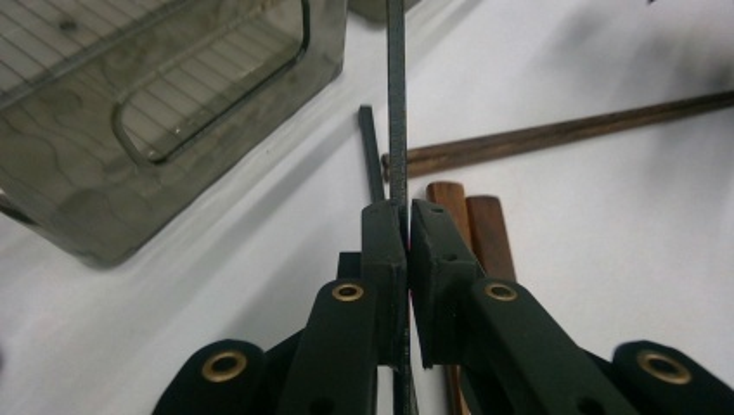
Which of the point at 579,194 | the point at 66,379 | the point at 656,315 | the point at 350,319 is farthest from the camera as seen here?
the point at 579,194

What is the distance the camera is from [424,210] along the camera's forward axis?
0.10m

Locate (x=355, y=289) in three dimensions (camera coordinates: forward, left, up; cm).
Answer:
(7.1, 0.2, -1.5)

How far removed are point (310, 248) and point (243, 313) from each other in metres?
0.04

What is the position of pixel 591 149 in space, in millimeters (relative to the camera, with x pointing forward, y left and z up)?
(197, -118, 31)

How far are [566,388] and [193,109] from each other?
0.18 m

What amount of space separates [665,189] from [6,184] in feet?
0.85

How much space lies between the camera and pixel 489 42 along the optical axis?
231 millimetres

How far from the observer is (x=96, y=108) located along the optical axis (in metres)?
0.10

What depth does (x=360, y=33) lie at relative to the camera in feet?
0.73

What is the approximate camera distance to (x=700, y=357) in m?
0.15

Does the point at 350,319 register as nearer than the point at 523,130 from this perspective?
Yes

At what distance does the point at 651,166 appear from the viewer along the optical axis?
0.642ft

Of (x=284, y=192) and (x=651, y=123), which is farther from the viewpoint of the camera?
(x=651, y=123)

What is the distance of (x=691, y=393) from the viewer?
0.163ft

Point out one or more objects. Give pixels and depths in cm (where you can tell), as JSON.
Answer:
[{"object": "black chopstick", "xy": [397, 113]}, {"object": "brown handles", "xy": [471, 234]}, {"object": "bin", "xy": [173, 165], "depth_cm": 13.4}]

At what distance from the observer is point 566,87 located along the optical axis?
0.720 ft

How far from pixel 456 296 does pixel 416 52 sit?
0.18 metres
